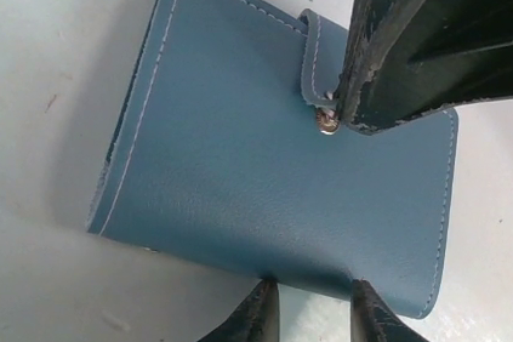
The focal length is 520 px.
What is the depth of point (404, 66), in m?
0.11
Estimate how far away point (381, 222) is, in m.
0.16
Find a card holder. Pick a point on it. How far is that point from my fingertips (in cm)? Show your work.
Where the fingertips would meet: at (313, 291), depth ≈ 14.9 cm
Card holder: at (268, 199), depth ≈ 14.0 cm
Forward = object depth - fingertip depth = 14.0 - 14.9 = -0.9 cm
Right of the fingertips ≈ -1.2 cm
Down from the fingertips ≈ -2.6 cm
Distance = √(forward² + right² + down²) = √((-0.9)² + (-1.2)² + (-2.6)²) = 3.0 cm
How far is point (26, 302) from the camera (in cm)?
12.2
